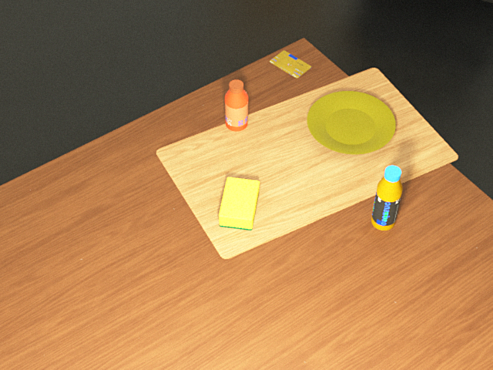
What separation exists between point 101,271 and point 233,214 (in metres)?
0.274

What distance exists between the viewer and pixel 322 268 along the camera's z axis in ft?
5.433

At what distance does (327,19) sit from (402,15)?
29.8 centimetres

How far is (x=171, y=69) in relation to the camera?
322.9 centimetres

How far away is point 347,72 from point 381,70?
5.11 inches

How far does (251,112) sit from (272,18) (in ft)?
5.191

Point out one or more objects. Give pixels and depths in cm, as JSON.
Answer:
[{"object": "sponge", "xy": [239, 203], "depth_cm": 170.9}]

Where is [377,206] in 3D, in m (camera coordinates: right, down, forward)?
(0.253, 0.041, 1.672)

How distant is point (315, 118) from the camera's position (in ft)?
6.212

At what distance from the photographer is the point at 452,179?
180.1 centimetres

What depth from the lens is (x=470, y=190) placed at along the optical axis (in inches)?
70.13

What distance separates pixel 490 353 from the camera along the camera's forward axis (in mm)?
1540

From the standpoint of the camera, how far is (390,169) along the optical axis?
5.308 feet

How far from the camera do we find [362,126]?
6.201 ft

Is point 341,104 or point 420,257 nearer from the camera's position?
point 420,257

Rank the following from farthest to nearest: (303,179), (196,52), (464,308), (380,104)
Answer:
(196,52), (380,104), (303,179), (464,308)

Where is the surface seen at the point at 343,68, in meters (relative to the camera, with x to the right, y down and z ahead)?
(0.363, -0.431, 3.234)

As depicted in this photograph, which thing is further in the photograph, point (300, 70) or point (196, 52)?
point (196, 52)
